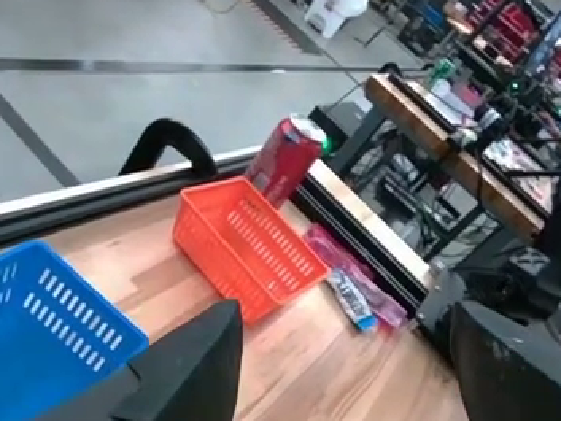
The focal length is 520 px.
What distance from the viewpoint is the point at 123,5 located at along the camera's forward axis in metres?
3.22

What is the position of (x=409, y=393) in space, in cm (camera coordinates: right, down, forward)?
(15.0, 21.4, 58.4)

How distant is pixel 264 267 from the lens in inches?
23.13

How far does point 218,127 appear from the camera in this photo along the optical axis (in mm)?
2797

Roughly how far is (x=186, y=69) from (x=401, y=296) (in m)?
2.66

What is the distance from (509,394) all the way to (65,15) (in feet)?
10.02

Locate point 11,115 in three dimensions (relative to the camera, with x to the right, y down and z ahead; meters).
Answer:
(-0.971, -0.342, 1.924)

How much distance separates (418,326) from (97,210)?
444mm

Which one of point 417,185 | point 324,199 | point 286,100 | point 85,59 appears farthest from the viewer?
point 286,100

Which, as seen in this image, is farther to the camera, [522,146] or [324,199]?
[522,146]

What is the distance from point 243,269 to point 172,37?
3.09 metres

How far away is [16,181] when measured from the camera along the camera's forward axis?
5.566ft

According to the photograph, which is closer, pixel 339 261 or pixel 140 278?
pixel 140 278

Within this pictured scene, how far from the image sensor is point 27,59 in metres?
2.24

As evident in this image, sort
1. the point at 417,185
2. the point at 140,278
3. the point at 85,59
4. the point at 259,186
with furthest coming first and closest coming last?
the point at 417,185
the point at 85,59
the point at 259,186
the point at 140,278

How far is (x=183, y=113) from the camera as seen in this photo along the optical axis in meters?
2.69

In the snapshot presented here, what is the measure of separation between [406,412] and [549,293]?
0.23 meters

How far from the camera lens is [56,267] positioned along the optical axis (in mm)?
372

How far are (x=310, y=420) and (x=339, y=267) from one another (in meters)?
0.25

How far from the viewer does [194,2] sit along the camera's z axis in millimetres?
4047

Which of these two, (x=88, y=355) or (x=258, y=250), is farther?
(x=258, y=250)

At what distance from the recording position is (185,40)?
3.40 m

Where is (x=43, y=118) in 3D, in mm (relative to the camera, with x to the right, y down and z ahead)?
(-900, -348, 2018)
